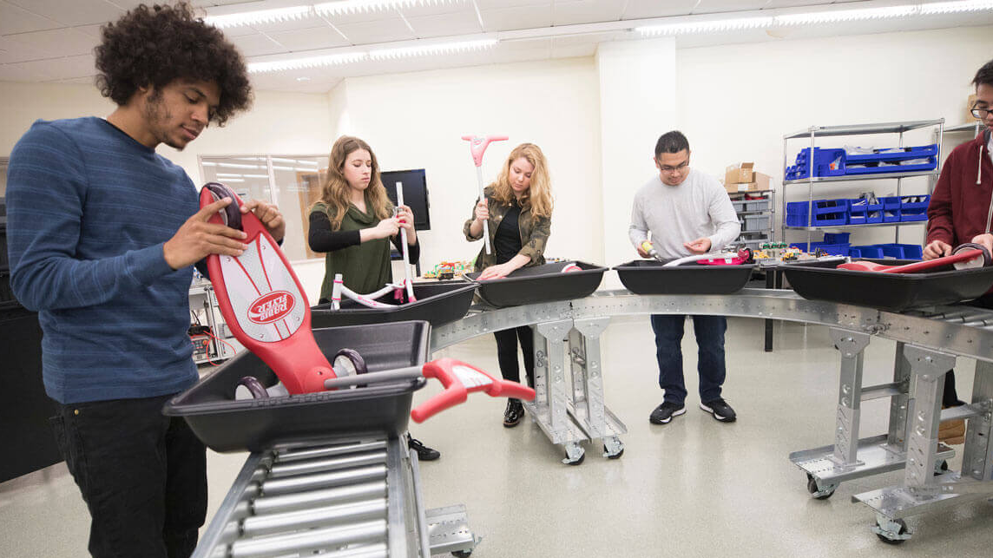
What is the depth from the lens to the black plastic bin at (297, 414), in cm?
69.5
